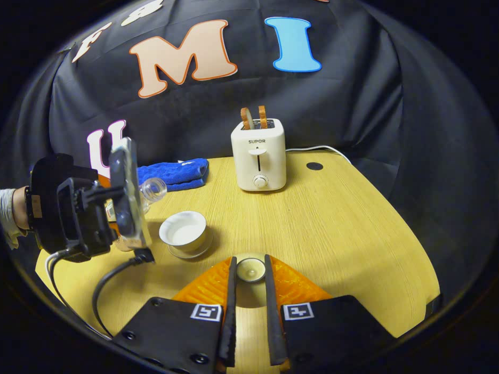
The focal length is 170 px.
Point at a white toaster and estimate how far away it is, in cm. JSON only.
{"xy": [258, 144], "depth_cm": 35.8}
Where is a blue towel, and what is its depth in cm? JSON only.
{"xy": [183, 175], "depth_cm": 49.1}
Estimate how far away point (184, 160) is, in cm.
69.4
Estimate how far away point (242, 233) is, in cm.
31.9
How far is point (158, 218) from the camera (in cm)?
38.1
